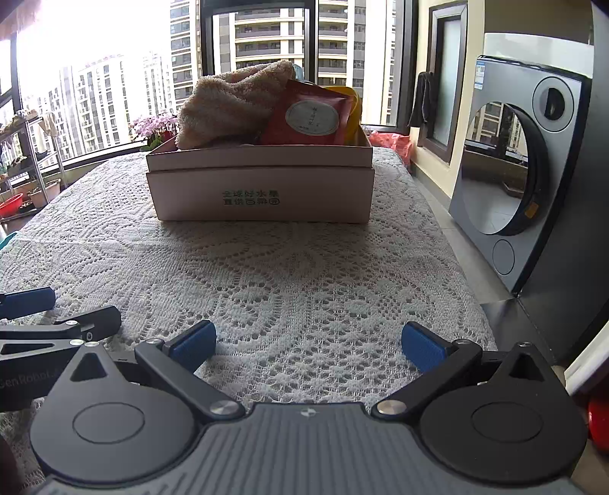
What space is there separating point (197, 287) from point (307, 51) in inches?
71.25

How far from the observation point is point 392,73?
1.587 m

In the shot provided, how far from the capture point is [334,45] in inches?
56.86

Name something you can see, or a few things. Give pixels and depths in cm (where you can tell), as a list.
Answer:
- red pouch [308,118]: 22.7 cm
- fluffy pinkish towel [232,106]: 21.0 cm
- lace-covered table [289,274]
- round door [510,171]: 70.9 cm
- pale pink box [263,190]: 22.2 cm

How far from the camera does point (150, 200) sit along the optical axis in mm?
282

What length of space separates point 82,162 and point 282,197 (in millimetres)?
2376

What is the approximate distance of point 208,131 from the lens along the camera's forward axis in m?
0.217

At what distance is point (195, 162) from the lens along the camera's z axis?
0.681 ft

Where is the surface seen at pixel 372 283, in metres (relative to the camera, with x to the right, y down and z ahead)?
(0.041, 0.016, 0.180)

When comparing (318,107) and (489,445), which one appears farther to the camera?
(318,107)

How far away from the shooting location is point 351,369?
134 mm

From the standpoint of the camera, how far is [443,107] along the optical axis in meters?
1.308

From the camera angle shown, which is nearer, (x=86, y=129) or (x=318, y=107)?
(x=318, y=107)

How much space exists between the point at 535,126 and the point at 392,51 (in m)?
1.328

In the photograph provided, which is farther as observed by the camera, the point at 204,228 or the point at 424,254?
the point at 204,228

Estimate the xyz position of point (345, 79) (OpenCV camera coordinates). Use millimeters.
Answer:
(242, -1186, 1604)

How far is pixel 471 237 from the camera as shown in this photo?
108.1cm

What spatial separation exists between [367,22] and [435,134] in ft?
2.918
